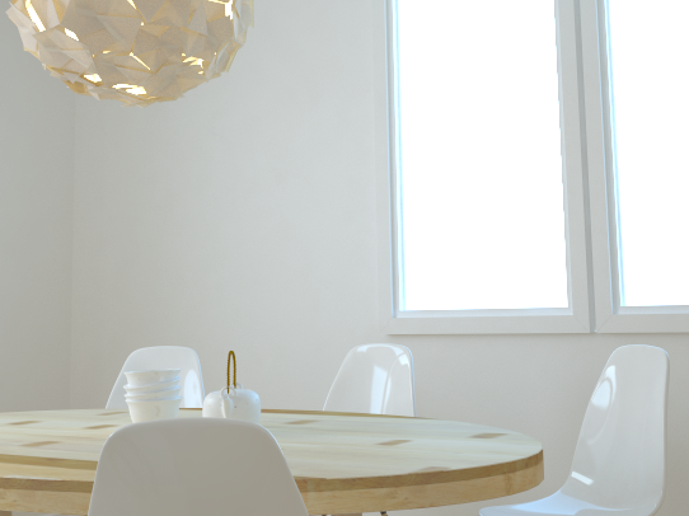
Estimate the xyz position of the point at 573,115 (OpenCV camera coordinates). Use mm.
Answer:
(846, -524, 4079)

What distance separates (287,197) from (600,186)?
59.3 inches

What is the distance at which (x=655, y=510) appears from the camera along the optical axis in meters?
2.92

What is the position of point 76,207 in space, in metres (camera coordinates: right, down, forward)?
(-1.32, -0.26, 5.78)

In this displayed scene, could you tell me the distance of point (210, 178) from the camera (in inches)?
206

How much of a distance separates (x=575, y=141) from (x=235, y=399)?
5.83 feet

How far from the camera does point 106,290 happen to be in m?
5.63

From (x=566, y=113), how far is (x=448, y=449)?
1.91m

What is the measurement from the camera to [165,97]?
307cm

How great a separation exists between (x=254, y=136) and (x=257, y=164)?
5.0 inches

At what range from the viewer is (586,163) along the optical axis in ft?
13.4

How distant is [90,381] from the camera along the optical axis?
5.68 metres

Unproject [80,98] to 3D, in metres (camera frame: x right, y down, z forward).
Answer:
(-1.33, -0.81, 5.78)

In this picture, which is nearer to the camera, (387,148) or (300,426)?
(300,426)

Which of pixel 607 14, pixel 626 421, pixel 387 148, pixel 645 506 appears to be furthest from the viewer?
pixel 387 148

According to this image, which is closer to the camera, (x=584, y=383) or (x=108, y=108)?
(x=584, y=383)

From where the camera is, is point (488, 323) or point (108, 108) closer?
point (488, 323)

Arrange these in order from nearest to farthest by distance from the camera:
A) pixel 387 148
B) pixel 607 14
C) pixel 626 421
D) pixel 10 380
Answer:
pixel 626 421 → pixel 607 14 → pixel 387 148 → pixel 10 380

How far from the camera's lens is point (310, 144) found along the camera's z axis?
4887mm

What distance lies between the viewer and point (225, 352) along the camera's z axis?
5165mm

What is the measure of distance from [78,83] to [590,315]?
202cm

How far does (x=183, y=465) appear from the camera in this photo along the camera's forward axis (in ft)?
5.84

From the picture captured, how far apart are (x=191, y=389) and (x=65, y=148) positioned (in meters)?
2.06
